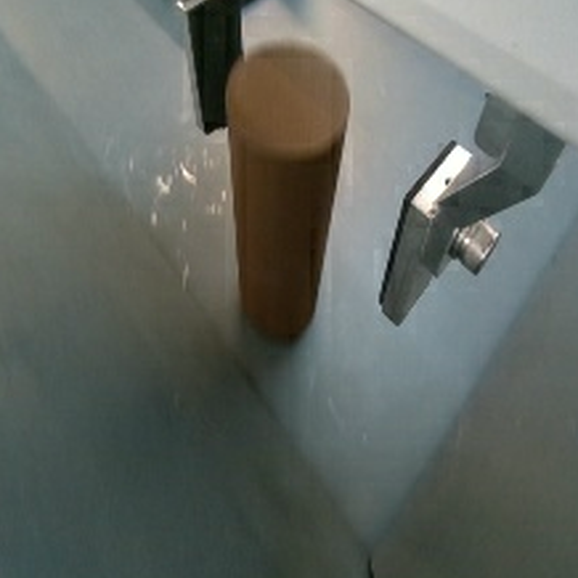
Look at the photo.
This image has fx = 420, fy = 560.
Taking depth into account, what's the distance between the point at x=70, y=19 and the point at x=380, y=279? I need it in inches. No need to be exact.
11
Taking depth into account, what's the distance between the point at x=303, y=194 and the point at x=205, y=494? I need it in inches. No need to be exact.
3
Taking depth into account, what's the distance between the point at x=213, y=184 and the point at x=258, y=457? I need it in inches. No need to be exact.
5
How far is the point at x=380, y=279 from where the picture was taken? I need it in inches. No need to be exact.
9
